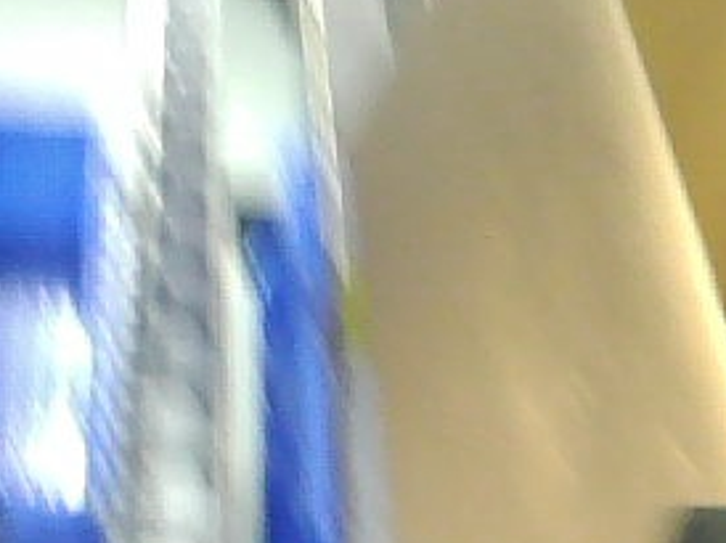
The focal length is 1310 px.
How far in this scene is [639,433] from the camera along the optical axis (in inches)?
10.10

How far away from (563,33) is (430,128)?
92mm

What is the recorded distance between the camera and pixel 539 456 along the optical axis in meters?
0.300

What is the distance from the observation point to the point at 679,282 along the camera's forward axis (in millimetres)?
256

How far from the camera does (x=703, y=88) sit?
0.449 metres

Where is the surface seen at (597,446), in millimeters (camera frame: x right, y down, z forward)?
(49, 36, 273)

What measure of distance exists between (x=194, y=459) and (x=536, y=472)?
23.6cm

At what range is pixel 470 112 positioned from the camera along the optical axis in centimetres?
38.0

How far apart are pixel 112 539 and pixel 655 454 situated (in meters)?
0.268

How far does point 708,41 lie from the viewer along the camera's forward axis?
0.437m

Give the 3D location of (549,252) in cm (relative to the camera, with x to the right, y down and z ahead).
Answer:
(4.4, -0.4, 31.1)

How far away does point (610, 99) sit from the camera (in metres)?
0.295

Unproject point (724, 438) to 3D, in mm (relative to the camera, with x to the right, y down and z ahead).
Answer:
(62, 29, 229)

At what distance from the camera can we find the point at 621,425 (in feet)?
0.867

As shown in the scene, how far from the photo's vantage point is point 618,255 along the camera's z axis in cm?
27.9
